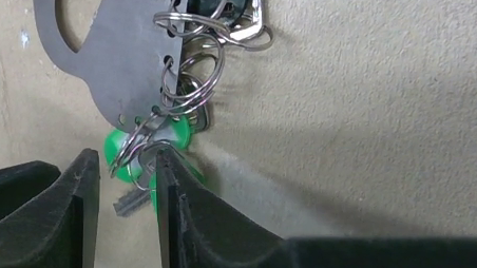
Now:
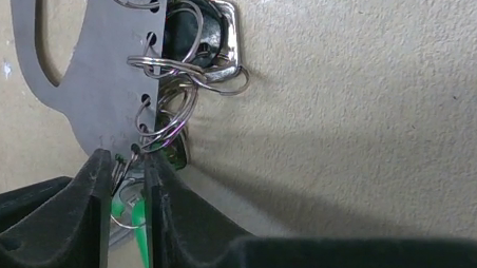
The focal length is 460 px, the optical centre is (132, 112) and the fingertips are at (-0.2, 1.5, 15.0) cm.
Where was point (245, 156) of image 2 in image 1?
[266, 115]
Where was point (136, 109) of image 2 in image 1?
[158, 70]
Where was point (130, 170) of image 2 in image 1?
[150, 133]
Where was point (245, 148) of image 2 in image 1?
[266, 108]
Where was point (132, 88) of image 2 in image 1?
[154, 49]
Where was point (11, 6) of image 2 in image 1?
out of view
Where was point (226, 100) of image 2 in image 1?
[249, 60]
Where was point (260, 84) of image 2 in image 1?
[283, 44]
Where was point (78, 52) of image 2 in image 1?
[99, 17]
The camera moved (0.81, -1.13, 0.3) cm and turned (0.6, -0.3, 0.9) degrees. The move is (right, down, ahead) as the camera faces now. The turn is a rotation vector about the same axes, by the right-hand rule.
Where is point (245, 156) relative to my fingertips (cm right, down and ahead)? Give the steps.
Same point in image 1: (266, 115)
Lens distortion: small
Without the rotation = (266, 115) rotated by (-0.6, 0.3, -0.9) degrees = (269, 118)
Parallax in y = 118 - 156 = -38 px
Pixels from centre = 118 - 112 = 6 px
Depth = (focal length × move down - pixels from centre × move ahead) / parallax = (460 × (-1.13) - 6 × 0.3) / (-38) = (-519.8 - 1.8) / (-38) = -521.6 / (-38) = 13.7 cm
Right of the camera = (x - centre x) × depth / focal length = (245 - 132) × 13.7 / 460 = 3.4 cm
Down from the camera = (y - centre y) × depth / focal length = (156 - 112) × 13.7 / 460 = 1.3 cm
From the fingertips = (right, down, depth) - fingertips = (3.4, 1.3, 13.7) - (-0.2, 1.5, 15.0) = (3.6, -0.2, -1.3) cm
Between the fingers? maybe
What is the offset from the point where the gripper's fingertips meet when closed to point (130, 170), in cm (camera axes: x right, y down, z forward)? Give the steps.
Same point in image 1: (150, 133)
Lens distortion: small
Without the rotation = (150, 133) rotated by (-0.6, 0.3, -0.9) degrees = (153, 138)
Parallax in y = 138 - 170 = -32 px
Pixels from centre = 138 - 112 = 26 px
Depth = (focal length × move down - pixels from centre × move ahead) / parallax = (460 × (-1.13) - 26 × 0.3) / (-32) = (-519.8 - 7.8) / (-32) = -527.6 / (-32) = 16.5 cm
Right of the camera = (x - centre x) × depth / focal length = (130 - 132) × 16.5 / 460 = -0.1 cm
Down from the camera = (y - centre y) × depth / focal length = (170 - 112) × 16.5 / 460 = 2.1 cm
From the fingertips = (right, down, depth) - fingertips = (-0.1, 2.1, 16.5) - (-0.2, 1.5, 15.0) = (0.1, 0.6, 1.5) cm
Between the fingers? maybe
